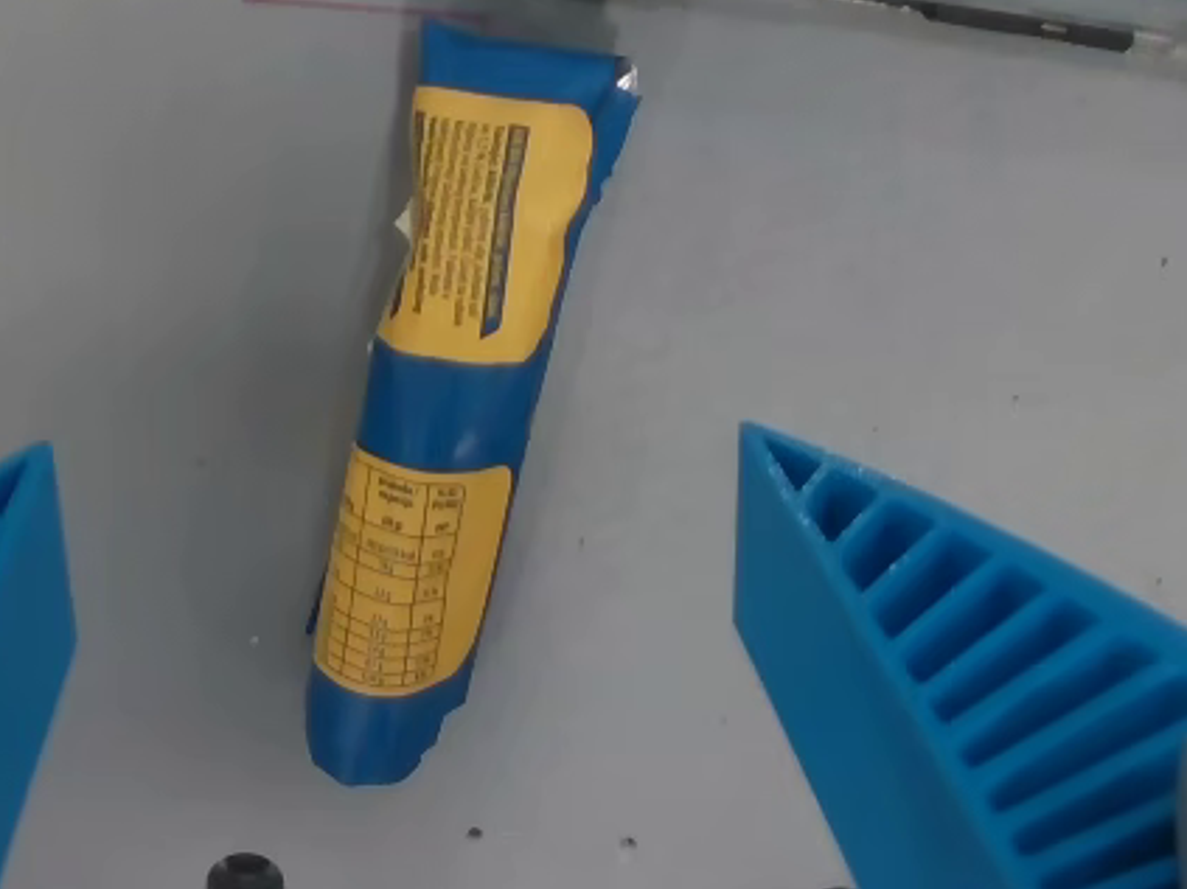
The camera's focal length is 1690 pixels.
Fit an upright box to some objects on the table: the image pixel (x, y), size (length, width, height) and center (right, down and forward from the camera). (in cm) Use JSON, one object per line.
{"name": "blue yellow snack bar", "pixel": [514, 144], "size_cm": [14.7, 3.6, 3.6], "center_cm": [-3.0, -0.6, 32.7]}

